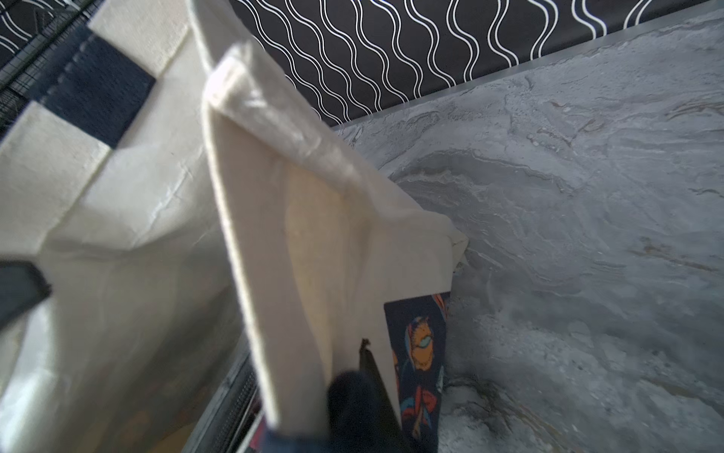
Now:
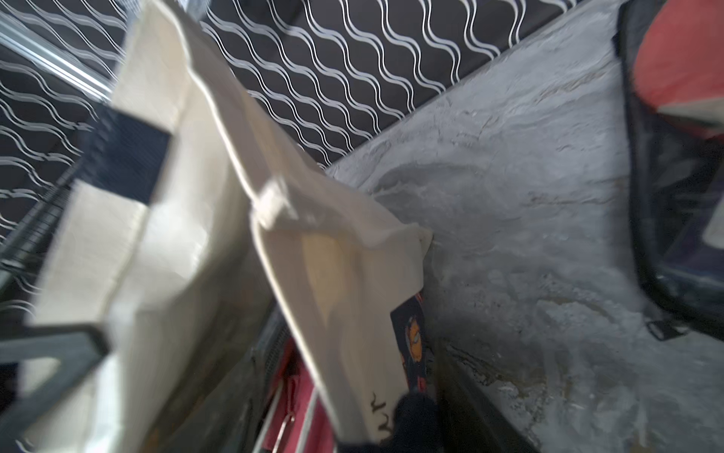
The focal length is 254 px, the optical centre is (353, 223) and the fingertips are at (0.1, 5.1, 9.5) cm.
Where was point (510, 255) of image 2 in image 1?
[604, 309]
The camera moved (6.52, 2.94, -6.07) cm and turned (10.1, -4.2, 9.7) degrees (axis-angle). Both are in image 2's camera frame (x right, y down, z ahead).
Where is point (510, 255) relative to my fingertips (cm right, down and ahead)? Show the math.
In image 1: (604, 309)
Lens distortion: small
Without the rotation = (604, 309) rotated by (-10.1, 4.2, -9.7) degrees = (680, 319)
Parallax in x = 680 − 510 = 170 px
Pixels from centre = 680 − 353 = 327 px
Depth = (focal length × move right − pixels from centre × move ahead) ÷ parallax = (254 × 6.52 − 327 × (-6.07)) ÷ 170 = (1656.08 − (-1984.89)) ÷ 170 = 3640.97 ÷ 170 = 21.4 cm
Right of the camera ≈ 13.3 cm
Down from the camera ≈ 2.5 cm
Offset = (right, down, depth) − fingertips = (13.3, 2.5, 21.4) − (0.1, 5.1, 9.5) = (13.2, -2.6, 11.9) cm
Would closing now pinch that exact spot? no
